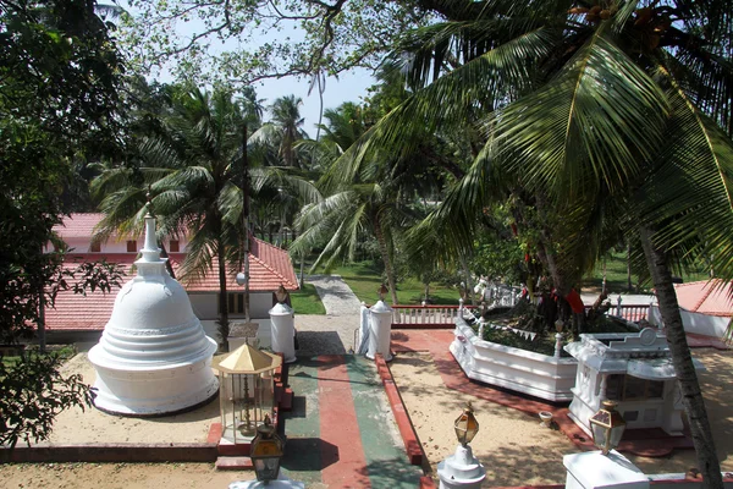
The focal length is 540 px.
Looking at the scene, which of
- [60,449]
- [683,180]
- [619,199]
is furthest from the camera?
[60,449]

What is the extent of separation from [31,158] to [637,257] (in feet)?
21.0

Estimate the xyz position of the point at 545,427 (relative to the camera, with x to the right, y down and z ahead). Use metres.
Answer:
(3.29, 3.35, 9.89)

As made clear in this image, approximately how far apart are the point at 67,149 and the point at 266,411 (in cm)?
532

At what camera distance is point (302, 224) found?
702 inches

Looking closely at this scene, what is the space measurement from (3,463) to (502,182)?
327 inches

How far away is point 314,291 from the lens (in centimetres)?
3088

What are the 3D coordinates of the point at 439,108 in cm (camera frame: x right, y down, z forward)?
(88, -164, 648)

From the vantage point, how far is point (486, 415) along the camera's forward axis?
10383mm

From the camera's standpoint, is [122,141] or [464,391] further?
[464,391]

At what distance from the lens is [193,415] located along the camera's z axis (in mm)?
9820

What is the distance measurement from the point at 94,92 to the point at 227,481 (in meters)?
5.56

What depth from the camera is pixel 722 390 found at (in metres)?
12.0

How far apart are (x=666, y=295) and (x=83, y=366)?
12.0 m

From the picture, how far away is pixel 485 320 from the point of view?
1405cm

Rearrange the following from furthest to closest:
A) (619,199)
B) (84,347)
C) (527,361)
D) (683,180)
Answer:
(84,347), (527,361), (619,199), (683,180)

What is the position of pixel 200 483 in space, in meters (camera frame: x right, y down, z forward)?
(-2.37, 3.42, 7.72)

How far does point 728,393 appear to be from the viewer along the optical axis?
11.9 meters

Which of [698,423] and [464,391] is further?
[464,391]

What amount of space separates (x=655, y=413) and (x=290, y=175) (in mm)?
9406

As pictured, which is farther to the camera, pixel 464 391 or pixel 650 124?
pixel 464 391

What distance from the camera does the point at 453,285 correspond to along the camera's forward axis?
2594 centimetres

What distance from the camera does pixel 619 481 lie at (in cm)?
516
